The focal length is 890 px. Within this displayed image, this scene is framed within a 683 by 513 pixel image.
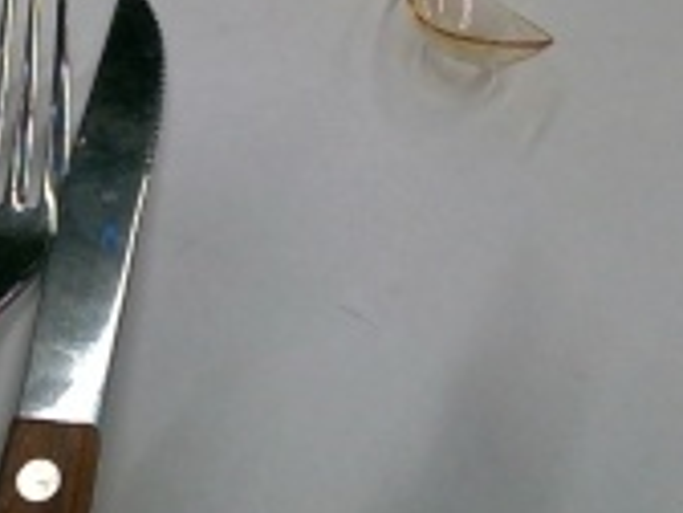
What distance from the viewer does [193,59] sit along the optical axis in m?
0.184

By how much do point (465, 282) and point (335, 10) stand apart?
0.075 meters

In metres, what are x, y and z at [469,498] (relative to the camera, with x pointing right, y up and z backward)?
(0.019, -0.037, -0.142)

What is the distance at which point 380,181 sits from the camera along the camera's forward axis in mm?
175

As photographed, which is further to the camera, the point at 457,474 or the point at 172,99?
the point at 172,99

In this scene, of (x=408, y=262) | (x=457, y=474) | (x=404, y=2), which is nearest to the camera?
(x=457, y=474)

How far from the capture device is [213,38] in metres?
0.189

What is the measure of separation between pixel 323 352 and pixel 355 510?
27 millimetres

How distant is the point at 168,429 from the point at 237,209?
4.5cm

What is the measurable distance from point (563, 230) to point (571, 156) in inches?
0.79

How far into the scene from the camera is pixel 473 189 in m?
0.178

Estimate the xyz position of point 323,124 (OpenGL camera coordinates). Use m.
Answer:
(-0.004, 0.027, -0.180)

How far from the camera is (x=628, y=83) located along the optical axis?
20.3cm

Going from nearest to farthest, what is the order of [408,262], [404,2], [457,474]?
[457,474]
[408,262]
[404,2]

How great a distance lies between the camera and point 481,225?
6.80 inches

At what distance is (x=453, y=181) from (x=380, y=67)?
0.033m

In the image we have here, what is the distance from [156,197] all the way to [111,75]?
0.099ft

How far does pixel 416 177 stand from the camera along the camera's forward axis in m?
0.177

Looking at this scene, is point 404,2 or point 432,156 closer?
point 432,156

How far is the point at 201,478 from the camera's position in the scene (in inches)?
5.34

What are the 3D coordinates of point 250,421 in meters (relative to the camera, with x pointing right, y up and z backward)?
(-0.015, -0.026, -0.142)

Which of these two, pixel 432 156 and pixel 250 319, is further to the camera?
pixel 432 156

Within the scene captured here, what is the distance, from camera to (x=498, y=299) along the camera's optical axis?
164mm
